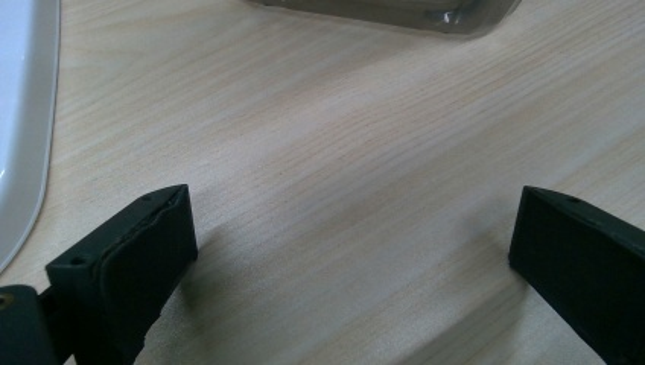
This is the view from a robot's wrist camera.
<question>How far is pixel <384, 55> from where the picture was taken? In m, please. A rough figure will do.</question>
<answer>around 0.14 meters</answer>
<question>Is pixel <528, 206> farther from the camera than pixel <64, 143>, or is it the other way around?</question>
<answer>pixel <64, 143></answer>
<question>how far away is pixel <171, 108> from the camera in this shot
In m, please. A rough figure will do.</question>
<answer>around 0.13 meters</answer>
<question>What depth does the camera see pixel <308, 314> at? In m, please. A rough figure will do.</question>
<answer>around 0.10 meters</answer>
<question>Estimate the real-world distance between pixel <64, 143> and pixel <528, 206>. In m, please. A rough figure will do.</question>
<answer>around 0.15 meters</answer>
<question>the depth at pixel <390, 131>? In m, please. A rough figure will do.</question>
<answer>around 0.12 meters</answer>
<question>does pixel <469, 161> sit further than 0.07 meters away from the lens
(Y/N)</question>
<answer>Y</answer>
